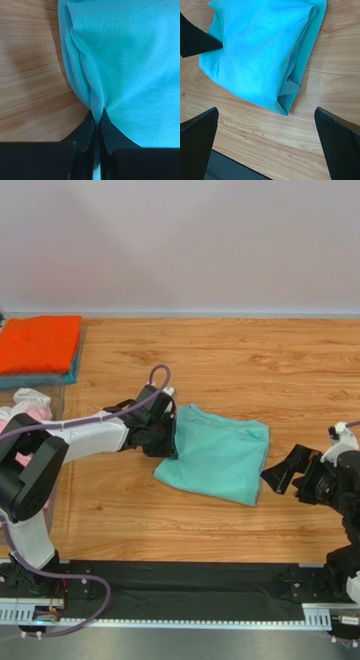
- How far is the spot at pixel (159,31) from where the picture was taken? Reply in plain English.
- About 5.1 inches from the camera.
- quick q: the mint fabric near (169,75) farther from cam than the spot at pixel (0,124)?
- Yes
- Where along the depth axis is the spot at pixel (67,74), counting from the camera? Reply in plain English.
- 5.1 inches or so.
- Need depth of the spot at pixel (24,60) from the camera. Reply in plain English.
- 4.6 inches or so.
- Depth to the spot at pixel (90,101), please. Reply in plain English.
- Roughly 5.4 inches.
- Distance of the spot at pixel (148,45) from the lens? Reply in plain English.
- About 5.1 inches.
- Guess how far the spot at pixel (42,26) is from the lens. Reply in plain English.
- Somewhere near 4.4 inches.
- The spot at pixel (148,45) and the mint fabric near (169,75): distance? Reply in plain English.
- ~1.6 inches
